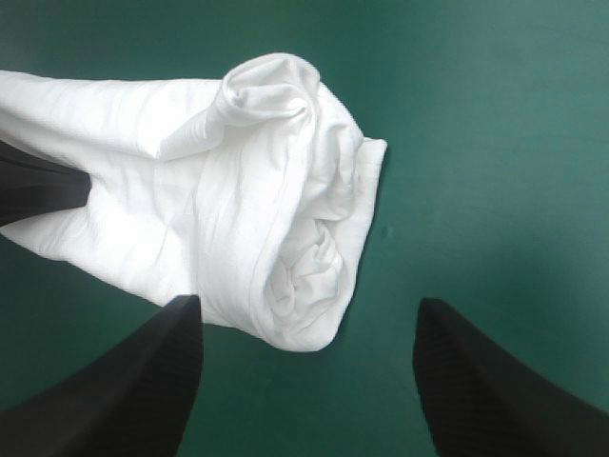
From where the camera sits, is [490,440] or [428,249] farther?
[428,249]

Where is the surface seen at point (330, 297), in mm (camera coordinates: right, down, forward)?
(14, 47, 240)

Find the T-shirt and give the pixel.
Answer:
(247, 190)

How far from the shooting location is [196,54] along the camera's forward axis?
305mm

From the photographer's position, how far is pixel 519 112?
219 millimetres

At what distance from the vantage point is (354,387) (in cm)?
23.9

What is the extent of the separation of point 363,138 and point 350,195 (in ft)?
0.100

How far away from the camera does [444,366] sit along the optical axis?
0.100 metres

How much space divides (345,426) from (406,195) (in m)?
0.121

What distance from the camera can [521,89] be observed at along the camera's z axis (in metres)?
0.220

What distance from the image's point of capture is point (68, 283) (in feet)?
1.098

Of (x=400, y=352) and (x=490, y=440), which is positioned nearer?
(x=490, y=440)

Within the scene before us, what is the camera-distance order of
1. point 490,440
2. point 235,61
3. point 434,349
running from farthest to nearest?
point 235,61, point 434,349, point 490,440

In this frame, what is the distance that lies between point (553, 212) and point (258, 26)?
0.194 metres

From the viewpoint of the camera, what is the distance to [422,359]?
0.114 m

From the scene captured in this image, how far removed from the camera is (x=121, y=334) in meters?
0.310

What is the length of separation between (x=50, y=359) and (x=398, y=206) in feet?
0.879

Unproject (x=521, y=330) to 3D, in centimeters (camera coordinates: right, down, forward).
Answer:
(9.6, 5.5, 20.9)
